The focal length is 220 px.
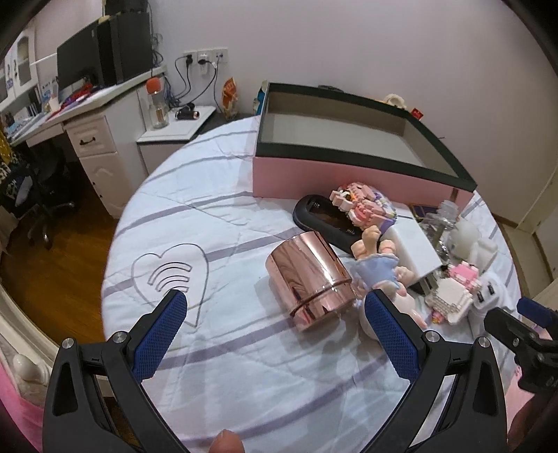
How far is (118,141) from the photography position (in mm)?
687

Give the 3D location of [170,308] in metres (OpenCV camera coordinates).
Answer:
(-0.050, 0.038, 0.089)

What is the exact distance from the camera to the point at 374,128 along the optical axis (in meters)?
0.350

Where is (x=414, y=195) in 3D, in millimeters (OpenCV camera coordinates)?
(157, -38, 201)

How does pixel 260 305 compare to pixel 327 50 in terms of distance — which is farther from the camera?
pixel 327 50

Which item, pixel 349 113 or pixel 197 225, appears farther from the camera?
pixel 349 113

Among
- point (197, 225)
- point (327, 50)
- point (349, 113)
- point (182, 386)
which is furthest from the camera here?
point (327, 50)

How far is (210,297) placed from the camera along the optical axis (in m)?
0.141

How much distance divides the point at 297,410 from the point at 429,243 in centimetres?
16.4

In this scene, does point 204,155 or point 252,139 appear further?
point 252,139

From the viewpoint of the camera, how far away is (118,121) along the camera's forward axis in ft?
2.113

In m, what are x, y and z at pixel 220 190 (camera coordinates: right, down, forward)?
(-0.053, -0.039, 0.209)

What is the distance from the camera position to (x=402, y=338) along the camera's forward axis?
0.068 meters

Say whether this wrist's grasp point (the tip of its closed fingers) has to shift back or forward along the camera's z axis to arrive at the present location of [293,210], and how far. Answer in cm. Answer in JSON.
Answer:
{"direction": "forward", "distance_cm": 7.0}

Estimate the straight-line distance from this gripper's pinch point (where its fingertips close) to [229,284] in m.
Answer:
0.037

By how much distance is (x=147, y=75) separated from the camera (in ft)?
2.349

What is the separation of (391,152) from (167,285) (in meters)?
0.353

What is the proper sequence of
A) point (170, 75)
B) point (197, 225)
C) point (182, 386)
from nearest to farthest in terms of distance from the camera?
point (182, 386)
point (197, 225)
point (170, 75)

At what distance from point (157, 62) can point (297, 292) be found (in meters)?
1.345

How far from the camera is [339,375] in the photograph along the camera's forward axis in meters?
0.112

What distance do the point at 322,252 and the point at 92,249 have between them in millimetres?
1336

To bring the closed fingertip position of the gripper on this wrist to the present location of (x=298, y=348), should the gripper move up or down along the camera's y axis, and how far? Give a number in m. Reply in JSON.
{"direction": "down", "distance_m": 0.043}

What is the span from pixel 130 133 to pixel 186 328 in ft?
3.297

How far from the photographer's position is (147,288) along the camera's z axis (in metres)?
0.138

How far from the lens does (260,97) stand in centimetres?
86.8

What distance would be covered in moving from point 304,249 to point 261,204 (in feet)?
0.283

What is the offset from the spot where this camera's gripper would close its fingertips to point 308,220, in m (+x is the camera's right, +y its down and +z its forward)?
(0.029, -0.043, 0.052)
